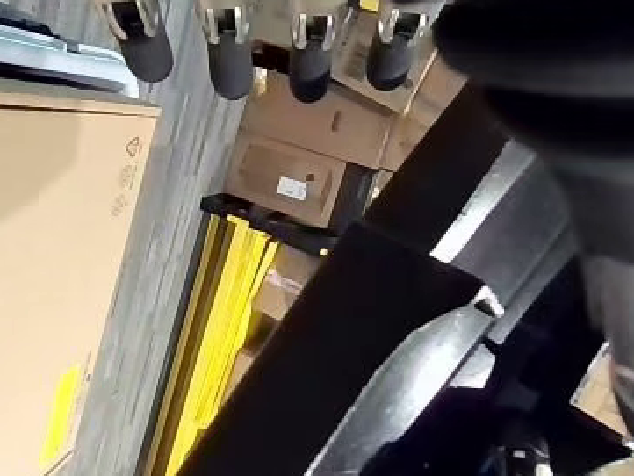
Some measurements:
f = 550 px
Input: Camera-to-pixel (25, 74) range?
Output: Looks like 13.5 inches.
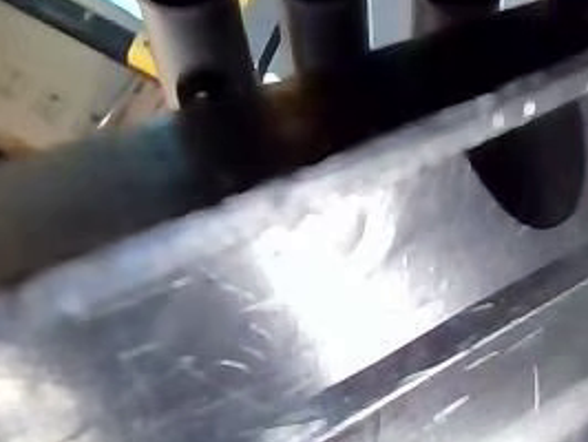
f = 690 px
Input: Camera-to-pixel (315, 197) range?
Output: Looks like 3.3 inches.
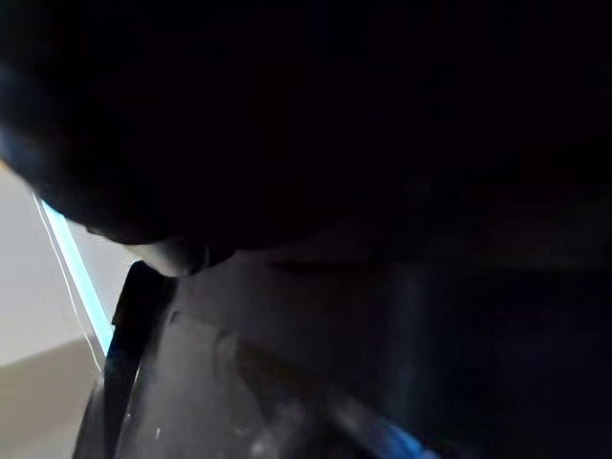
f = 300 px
Input: Camera-to-pixel (131, 223) range?
Output: Looks like 2.5 inches.
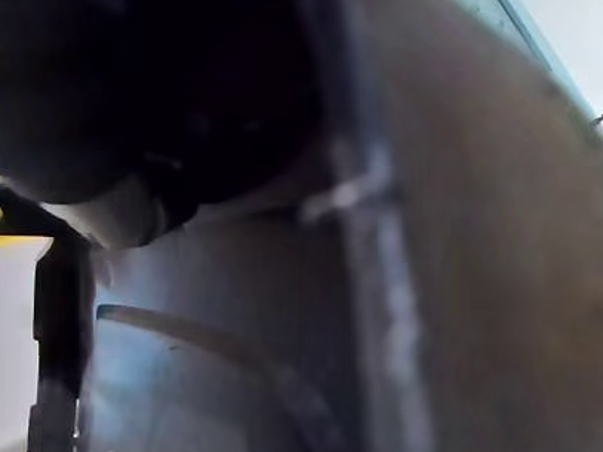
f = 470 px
Input: Camera-to-pixel (427, 30) range?
Output: Looks like 2.6 inches.
